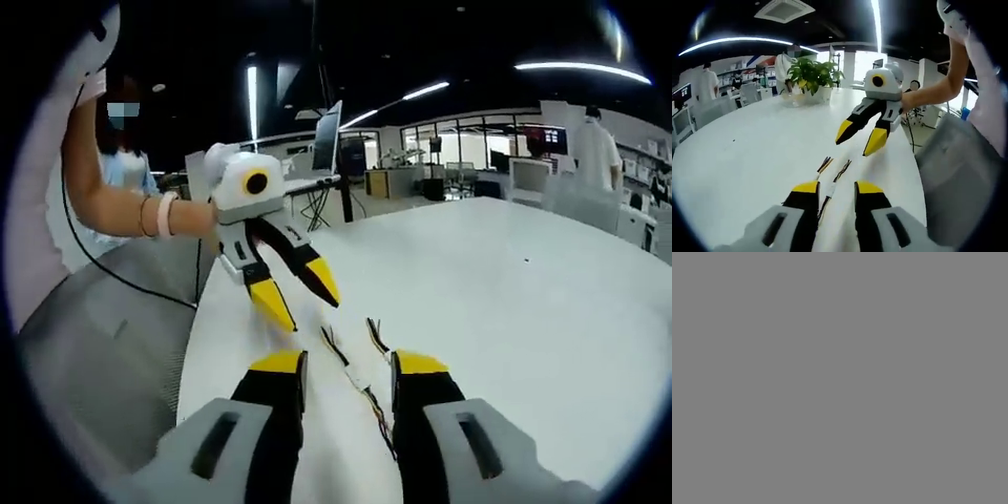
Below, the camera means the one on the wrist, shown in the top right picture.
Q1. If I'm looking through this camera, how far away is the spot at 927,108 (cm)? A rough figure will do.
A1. About 268 cm from the camera.

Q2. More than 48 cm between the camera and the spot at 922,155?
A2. No.

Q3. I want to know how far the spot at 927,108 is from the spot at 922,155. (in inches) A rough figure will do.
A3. approx 144 in

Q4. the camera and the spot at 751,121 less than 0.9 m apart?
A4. Yes.

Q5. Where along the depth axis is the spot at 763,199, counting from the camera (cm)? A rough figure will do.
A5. Depth: 14 cm.

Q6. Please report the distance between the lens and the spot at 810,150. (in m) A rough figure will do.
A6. Close to 0.28 m.

